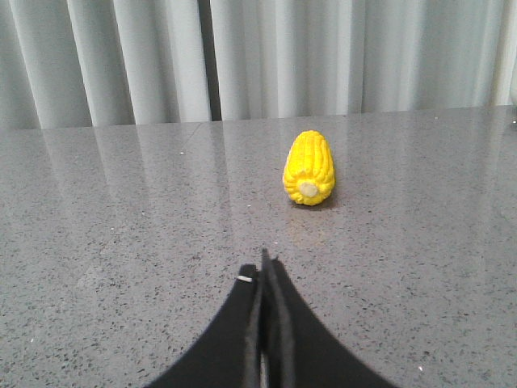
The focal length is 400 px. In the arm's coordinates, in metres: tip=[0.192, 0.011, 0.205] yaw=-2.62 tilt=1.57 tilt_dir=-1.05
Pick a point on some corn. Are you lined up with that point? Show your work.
Corn: pixel (308, 168)
Going straight down, the gripper lands: below the image
Gap right in the image ≈ 0.040 m
Gap up in the image ≈ 0.258 m
Image right, in the arm's axes = (cos(yaw), sin(yaw)) = (cos(-2.62), sin(-2.62)) = (-0.867, -0.498)
Image up, in the arm's axes = (-sin(yaw), cos(yaw)) = (0.498, -0.867)
Move = gap right × image right + gap up × image up = 0.040 × (-0.867, -0.498) + 0.258 × (0.498, -0.867) = (0.094, -0.244) m
Target = tip + move = (0.192, 0.011) + (0.094, -0.244) = (0.286, -0.233) m
Length of the move = √(0.094² + (-0.244)²) = 0.261 m
Lined up (within 0.02 m)? 0.261 ≥ 0.02, so no
